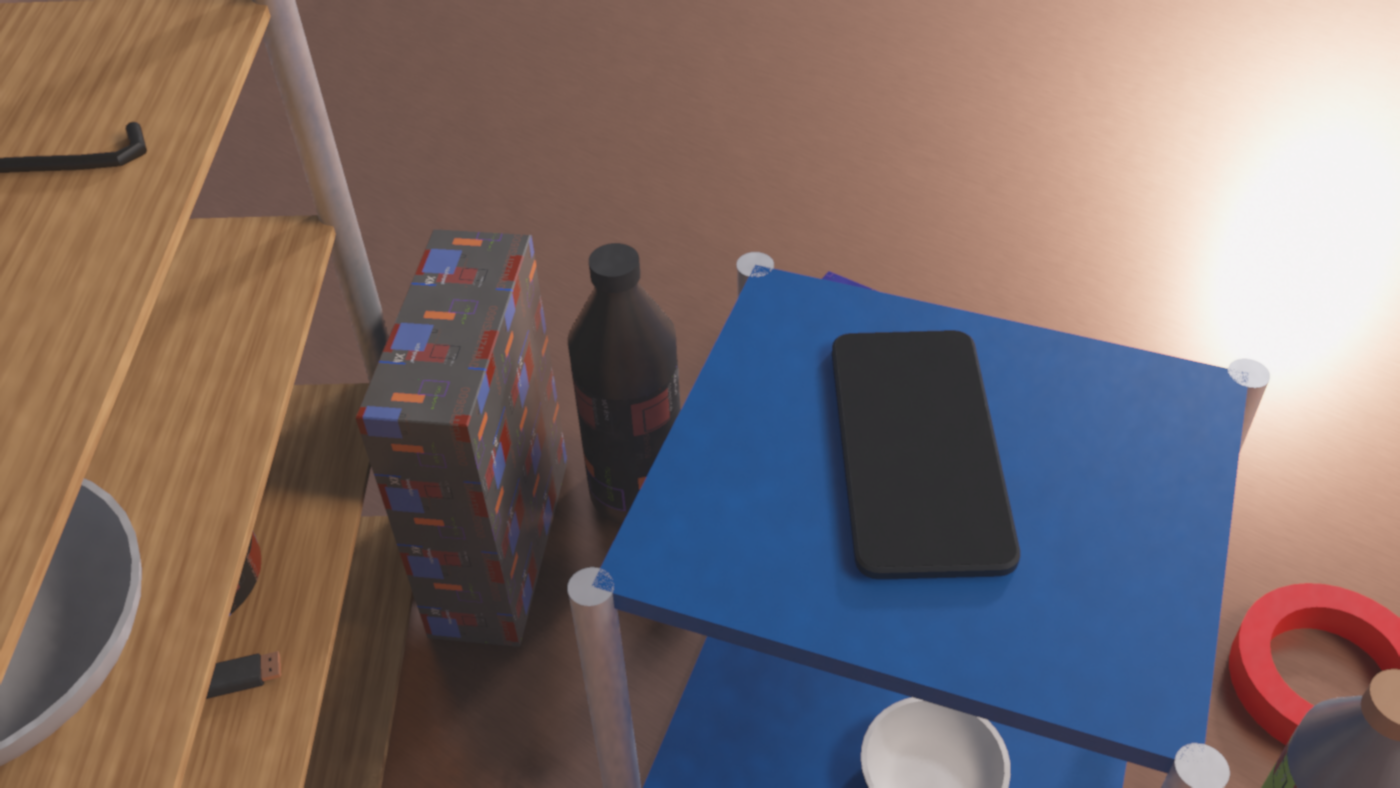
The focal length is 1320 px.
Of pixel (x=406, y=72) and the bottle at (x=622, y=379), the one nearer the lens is the bottle at (x=622, y=379).
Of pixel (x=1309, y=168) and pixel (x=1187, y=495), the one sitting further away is pixel (x=1309, y=168).
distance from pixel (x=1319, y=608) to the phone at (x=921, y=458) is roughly 362 mm
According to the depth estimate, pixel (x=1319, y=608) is 813 mm from the camera.
